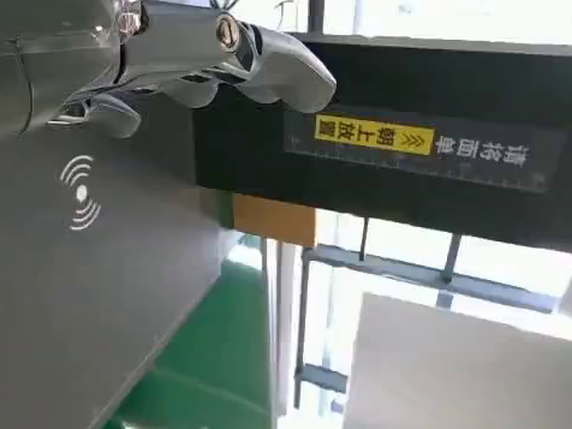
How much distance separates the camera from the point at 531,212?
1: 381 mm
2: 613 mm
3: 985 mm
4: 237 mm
1
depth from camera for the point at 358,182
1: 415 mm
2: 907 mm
1
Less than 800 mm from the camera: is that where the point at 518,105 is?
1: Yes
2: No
1
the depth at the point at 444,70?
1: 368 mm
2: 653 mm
1
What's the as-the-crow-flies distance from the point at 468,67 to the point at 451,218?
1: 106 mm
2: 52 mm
1
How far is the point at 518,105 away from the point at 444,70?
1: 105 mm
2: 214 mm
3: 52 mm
3
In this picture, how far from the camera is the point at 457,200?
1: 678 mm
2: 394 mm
2
